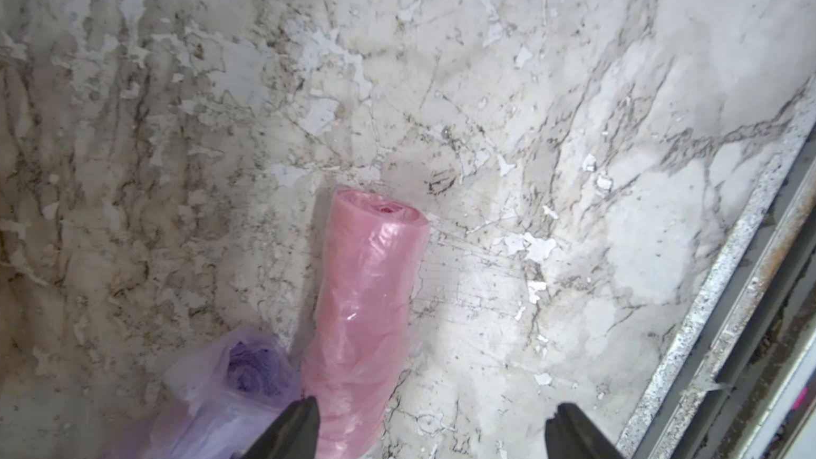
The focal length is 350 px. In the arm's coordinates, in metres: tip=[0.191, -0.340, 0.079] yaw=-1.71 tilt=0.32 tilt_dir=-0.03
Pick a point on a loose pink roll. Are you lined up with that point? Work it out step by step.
Loose pink roll: pixel (365, 320)
Spot straight below the gripper: (432, 311)
Error right in the picture ≈ -0.024 m
Error up in the picture ≈ 0.010 m (measured parallel to the ground, though from here the point appears below the landing spot)
Picture right, in the arm's axes = (cos(yaw), sin(yaw)) = (cos(-1.71), sin(-1.71)) = (-0.139, -0.990)
Picture up, in the arm's axes = (-sin(yaw), cos(yaw)) = (0.990, -0.139)
Move = error right × picture right + error up × picture up = -0.024 × (-0.139, -0.990) + 0.010 × (0.990, -0.139) = (0.013, 0.022) m
Target = tip + move = (0.191, -0.340) + (0.013, 0.022) = (0.204, -0.318) m
Length of the move = √(0.013² + 0.022²) = 0.026 m
Lined up (within 0.02 m)? 0.026 ≥ 0.02, so no
